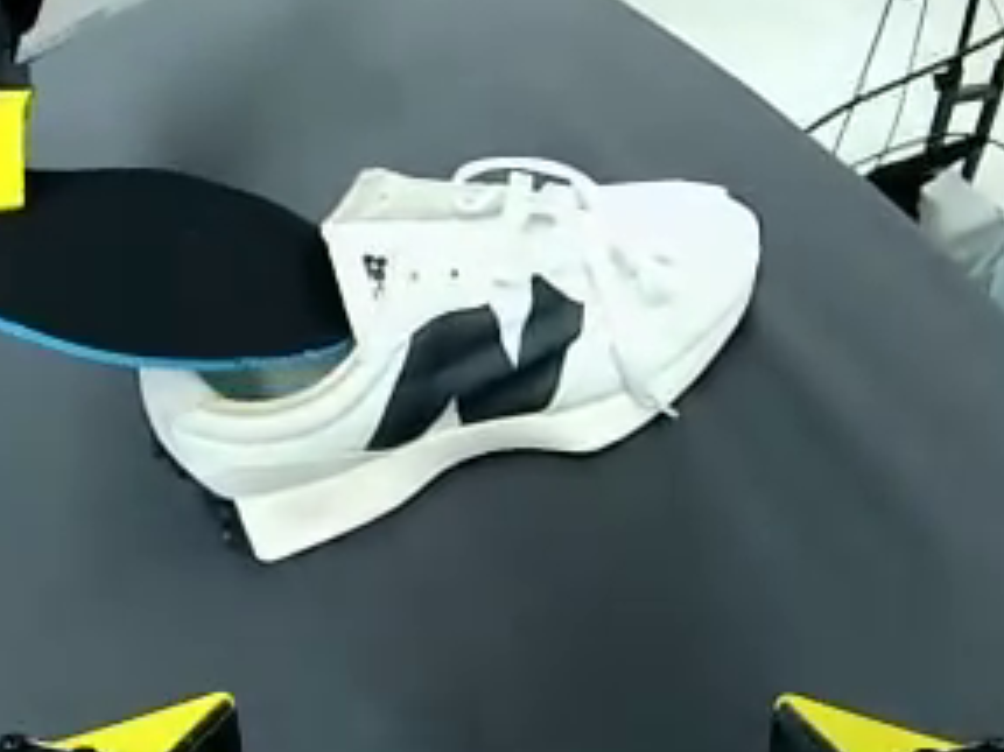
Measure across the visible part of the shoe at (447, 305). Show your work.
Actual size ≈ 12.2 cm
Edges: (403, 175), (497, 449)
Size in the image = √((497 − 403)² + (449 − 175)²) = 290 px
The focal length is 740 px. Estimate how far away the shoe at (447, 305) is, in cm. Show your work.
Depth = focal length × actual size / size in the image = 740 × 12.2 / 290 = 31.1 cm
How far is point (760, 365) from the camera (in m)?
0.345
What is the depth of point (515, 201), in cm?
29.7
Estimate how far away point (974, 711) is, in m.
0.239
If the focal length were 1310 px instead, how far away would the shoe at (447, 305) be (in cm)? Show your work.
Depth = focal length × actual size / size in the image = 1310 × 12.2 / 290 = 55.1 cm
